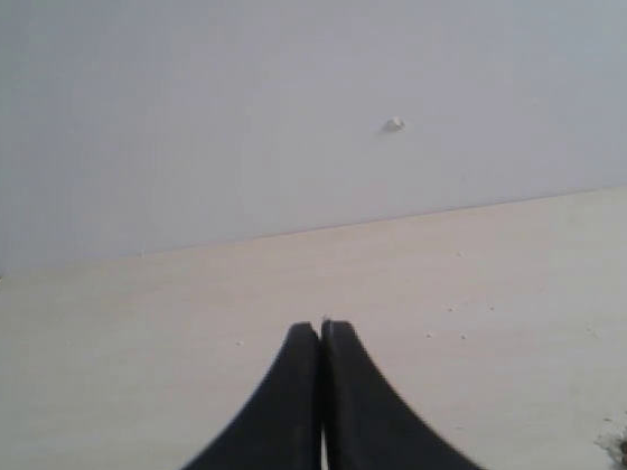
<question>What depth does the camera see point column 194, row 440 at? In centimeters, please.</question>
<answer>42 cm or so.</answer>
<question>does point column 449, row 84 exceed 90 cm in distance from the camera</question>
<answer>Nope.</answer>
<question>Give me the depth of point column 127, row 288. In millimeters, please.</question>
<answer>About 647 mm from the camera.</answer>
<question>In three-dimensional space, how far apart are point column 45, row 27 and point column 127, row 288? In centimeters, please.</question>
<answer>Somewhere around 30 cm.</answer>
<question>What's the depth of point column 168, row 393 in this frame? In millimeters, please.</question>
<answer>Around 467 mm.</answer>
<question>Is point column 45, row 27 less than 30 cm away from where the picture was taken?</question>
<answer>Nope.</answer>
